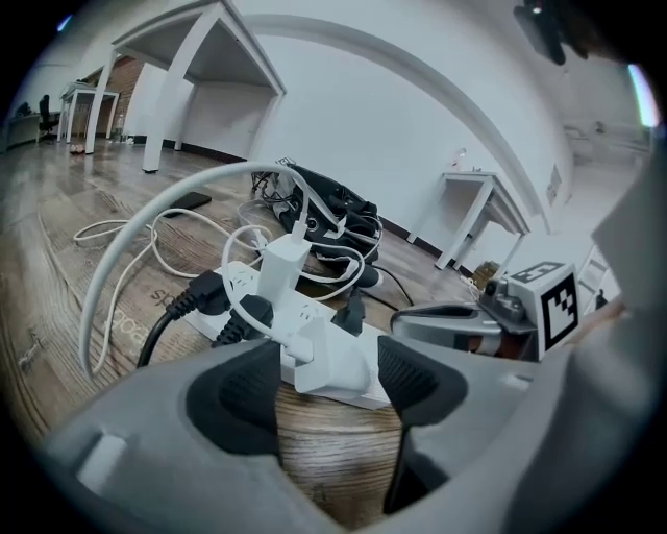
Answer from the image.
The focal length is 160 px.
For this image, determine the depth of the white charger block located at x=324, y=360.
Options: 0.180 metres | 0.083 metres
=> 0.083 metres
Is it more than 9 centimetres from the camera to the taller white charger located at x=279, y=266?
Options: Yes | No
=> Yes
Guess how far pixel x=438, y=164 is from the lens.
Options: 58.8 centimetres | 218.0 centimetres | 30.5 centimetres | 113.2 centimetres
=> 113.2 centimetres
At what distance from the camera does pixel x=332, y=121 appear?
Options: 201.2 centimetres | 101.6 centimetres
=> 101.6 centimetres
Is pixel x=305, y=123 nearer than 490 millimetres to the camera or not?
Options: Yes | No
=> No
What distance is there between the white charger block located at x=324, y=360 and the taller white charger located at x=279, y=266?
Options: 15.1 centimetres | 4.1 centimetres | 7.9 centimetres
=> 7.9 centimetres
